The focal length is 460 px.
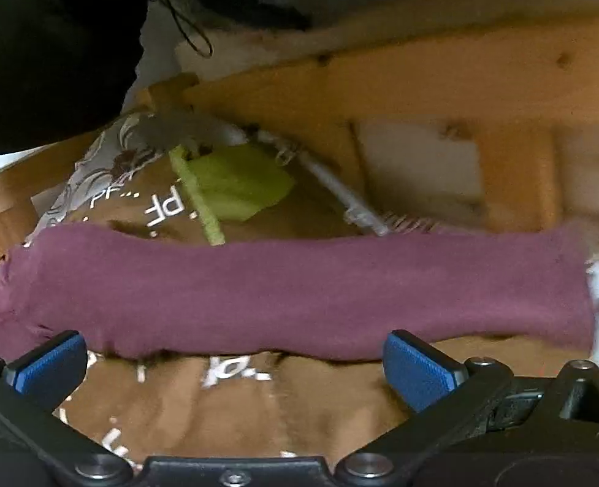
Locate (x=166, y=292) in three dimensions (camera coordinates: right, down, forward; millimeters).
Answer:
(-81, 30, 273)

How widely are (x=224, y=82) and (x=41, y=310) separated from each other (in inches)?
12.70

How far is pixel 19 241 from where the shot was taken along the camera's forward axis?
1.787 feet

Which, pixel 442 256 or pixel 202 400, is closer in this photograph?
pixel 202 400

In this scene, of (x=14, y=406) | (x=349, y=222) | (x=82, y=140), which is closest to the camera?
(x=14, y=406)

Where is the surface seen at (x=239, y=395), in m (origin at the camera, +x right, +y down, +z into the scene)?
(-0.025, 0.067, 0.195)

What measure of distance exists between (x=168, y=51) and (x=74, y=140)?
200mm

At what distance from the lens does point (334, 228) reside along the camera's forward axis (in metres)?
0.33

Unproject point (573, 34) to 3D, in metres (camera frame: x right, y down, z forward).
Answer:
(0.136, -0.096, 0.176)

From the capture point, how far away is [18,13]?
0.26 metres

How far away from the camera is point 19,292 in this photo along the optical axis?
0.35 metres

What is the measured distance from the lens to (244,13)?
0.945 feet

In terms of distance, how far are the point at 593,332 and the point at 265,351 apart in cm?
16.2

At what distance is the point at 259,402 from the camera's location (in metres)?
0.19

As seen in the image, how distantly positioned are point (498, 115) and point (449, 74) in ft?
0.13

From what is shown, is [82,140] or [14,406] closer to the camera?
[14,406]

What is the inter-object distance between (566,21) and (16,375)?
25.4cm

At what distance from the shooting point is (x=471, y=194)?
0.30 meters

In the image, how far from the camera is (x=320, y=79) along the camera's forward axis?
14.05 inches

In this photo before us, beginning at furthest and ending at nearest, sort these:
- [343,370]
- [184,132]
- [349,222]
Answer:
[184,132]
[349,222]
[343,370]

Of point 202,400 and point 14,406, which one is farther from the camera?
point 202,400

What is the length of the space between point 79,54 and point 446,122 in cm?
28.0

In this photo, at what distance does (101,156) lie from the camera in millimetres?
463
